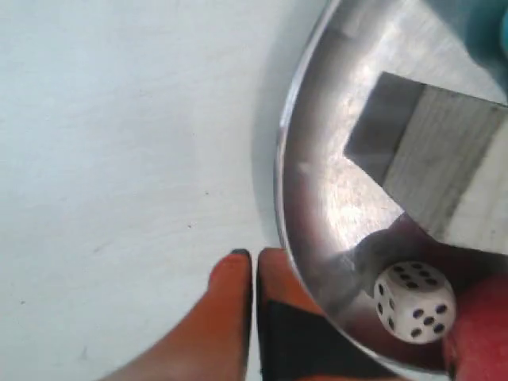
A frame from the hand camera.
To grasp the die, what opening width is needed? Use a full sentence.

Width-wise, the die comes in at 4 cm.

